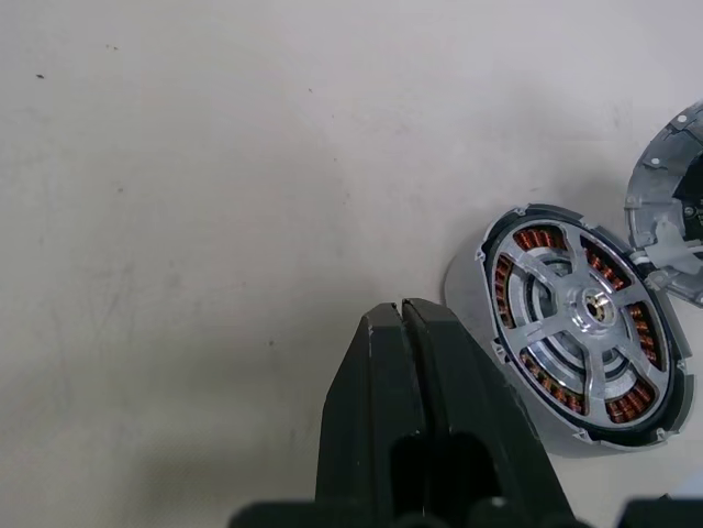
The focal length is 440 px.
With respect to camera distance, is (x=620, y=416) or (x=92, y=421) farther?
(x=620, y=416)

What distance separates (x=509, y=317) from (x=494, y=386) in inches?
3.39

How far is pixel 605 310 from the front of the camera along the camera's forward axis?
0.161 meters

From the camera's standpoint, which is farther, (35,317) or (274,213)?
(274,213)

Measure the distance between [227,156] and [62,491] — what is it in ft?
0.358

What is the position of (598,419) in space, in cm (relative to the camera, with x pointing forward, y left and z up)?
(14.0, -8.0, -4.9)

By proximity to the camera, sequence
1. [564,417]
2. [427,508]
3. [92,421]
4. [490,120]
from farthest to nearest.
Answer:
[490,120]
[564,417]
[92,421]
[427,508]

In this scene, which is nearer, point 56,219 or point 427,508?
point 427,508

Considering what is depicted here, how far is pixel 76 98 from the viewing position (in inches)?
5.60

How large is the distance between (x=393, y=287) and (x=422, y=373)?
0.283ft

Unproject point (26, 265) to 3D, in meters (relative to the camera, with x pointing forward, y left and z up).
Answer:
(0.116, 0.088, 0.001)

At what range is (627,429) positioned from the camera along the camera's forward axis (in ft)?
0.464

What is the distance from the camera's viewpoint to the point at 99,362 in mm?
113

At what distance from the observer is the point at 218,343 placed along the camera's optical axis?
12.5cm

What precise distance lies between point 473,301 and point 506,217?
0.038 meters

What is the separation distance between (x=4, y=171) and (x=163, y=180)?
0.043 metres

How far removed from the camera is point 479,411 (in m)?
0.063

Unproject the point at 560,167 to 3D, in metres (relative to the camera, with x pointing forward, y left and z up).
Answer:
(0.234, -0.113, 0.054)

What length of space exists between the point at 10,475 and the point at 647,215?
21.3 cm

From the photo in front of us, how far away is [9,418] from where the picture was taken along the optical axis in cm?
10.1

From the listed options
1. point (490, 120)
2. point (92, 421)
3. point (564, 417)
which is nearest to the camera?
point (92, 421)

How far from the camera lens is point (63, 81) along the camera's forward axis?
0.143 m

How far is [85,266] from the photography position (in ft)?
0.398
